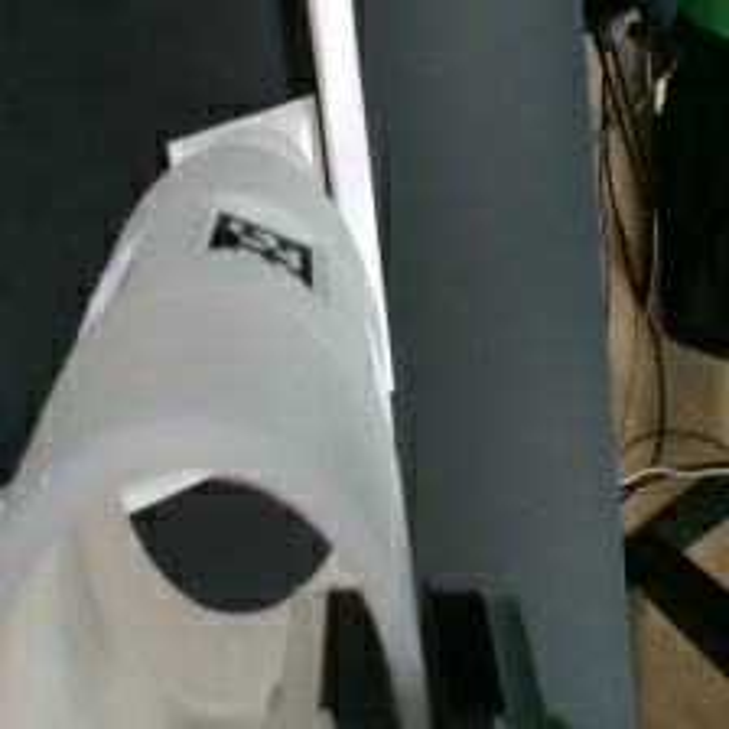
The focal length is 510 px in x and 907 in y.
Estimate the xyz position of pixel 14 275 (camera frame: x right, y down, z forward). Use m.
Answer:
(-0.202, -0.027, 0.292)

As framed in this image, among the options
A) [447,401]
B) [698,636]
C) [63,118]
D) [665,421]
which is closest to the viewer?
[63,118]

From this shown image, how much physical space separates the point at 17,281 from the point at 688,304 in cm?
132.7

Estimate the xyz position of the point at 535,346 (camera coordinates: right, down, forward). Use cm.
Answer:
(11.7, -0.5, 36.2)

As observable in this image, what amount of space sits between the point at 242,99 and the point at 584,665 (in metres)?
0.334

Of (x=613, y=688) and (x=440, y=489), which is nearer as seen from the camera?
(x=440, y=489)

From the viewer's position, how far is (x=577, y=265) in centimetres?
36.4

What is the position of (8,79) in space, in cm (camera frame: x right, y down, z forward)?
(-20.0, -8.7, 28.4)

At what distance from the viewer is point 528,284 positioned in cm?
35.8

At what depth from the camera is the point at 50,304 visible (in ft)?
0.975

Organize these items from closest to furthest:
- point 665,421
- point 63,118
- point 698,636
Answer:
point 63,118, point 698,636, point 665,421

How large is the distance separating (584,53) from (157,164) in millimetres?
280

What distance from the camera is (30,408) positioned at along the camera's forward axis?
29.9cm

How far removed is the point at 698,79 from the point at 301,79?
43.49 inches

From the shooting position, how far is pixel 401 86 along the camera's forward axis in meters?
0.329

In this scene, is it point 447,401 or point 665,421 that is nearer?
point 447,401

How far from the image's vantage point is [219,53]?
1.001ft

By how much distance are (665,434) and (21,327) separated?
4.562ft

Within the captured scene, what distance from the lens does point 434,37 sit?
0.330 meters

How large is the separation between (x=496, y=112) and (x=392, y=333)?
108mm

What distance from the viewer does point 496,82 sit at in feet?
1.118

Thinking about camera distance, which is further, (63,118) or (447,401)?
(447,401)

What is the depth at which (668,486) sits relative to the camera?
1.317m
